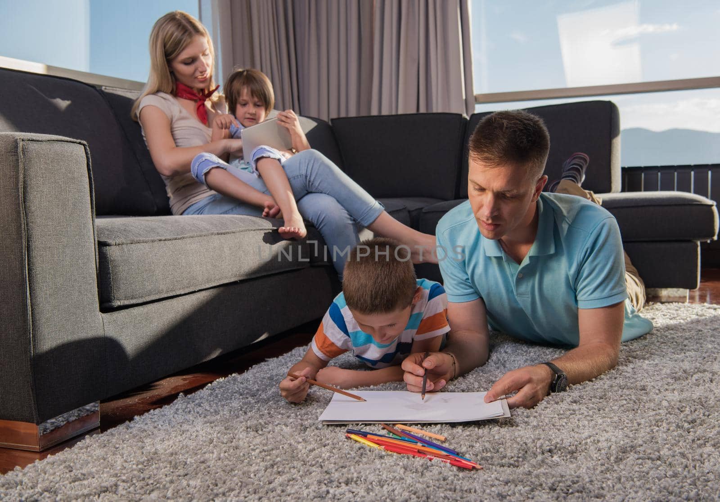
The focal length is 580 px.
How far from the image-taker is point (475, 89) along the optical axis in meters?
4.07

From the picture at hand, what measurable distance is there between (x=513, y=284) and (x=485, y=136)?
1.30 feet

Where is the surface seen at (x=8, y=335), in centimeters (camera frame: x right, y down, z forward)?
(-62, 15, 103)

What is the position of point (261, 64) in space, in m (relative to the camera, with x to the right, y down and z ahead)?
(-0.64, -1.21, 3.79)

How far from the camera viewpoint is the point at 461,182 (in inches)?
116

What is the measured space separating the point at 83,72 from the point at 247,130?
1367 millimetres

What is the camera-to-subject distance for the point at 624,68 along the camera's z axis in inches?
146

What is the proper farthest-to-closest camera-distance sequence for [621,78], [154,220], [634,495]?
[621,78], [154,220], [634,495]

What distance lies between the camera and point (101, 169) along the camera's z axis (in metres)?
1.85

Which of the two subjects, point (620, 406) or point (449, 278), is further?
point (449, 278)

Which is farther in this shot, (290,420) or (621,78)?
(621,78)

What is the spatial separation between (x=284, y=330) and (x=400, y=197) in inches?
56.2

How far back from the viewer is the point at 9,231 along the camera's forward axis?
1015 mm

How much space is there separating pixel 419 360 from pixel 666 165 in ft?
9.86

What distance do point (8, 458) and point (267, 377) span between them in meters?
0.54

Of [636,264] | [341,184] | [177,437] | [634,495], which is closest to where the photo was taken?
[634,495]

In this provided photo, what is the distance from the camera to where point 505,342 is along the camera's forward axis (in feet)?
5.36

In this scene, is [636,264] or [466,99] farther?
[466,99]

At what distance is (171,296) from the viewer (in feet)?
4.36

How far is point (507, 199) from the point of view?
1125mm

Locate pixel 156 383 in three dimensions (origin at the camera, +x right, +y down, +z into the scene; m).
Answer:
(-0.52, 0.34, 1.48)

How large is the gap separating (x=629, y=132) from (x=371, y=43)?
1815 mm

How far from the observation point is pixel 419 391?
1150 millimetres
